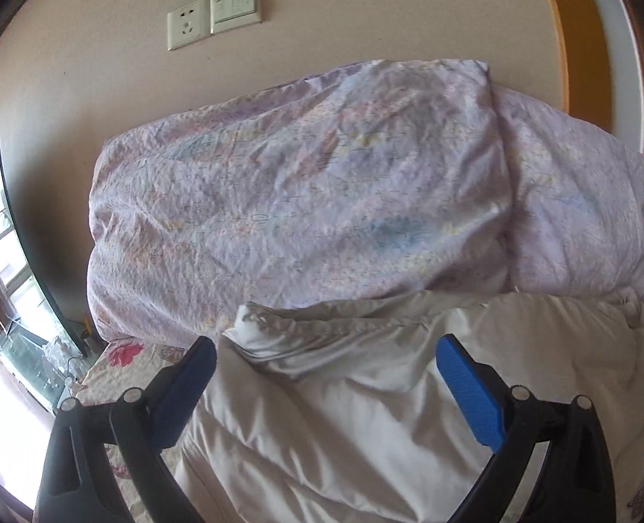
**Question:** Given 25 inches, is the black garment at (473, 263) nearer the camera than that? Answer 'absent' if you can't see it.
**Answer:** absent

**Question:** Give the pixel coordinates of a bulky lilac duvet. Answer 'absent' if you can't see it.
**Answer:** (294, 198)

